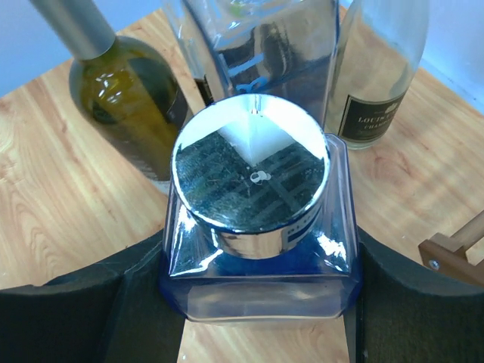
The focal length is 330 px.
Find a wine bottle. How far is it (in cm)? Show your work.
Pixel: (127, 94)
Edge pixels: (81, 113), (150, 47)
Apparent size = √((150 − 81)² + (113 − 47)²) = 95 px
True size ≈ 6.7 cm
Depth = focal length × true size / apparent size = 330 × 6.7 / 95 = 23.3 cm
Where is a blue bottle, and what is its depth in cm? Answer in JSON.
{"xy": [261, 265], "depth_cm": 8.9}
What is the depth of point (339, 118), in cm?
36.1
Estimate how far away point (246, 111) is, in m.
0.079
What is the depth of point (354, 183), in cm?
39.7
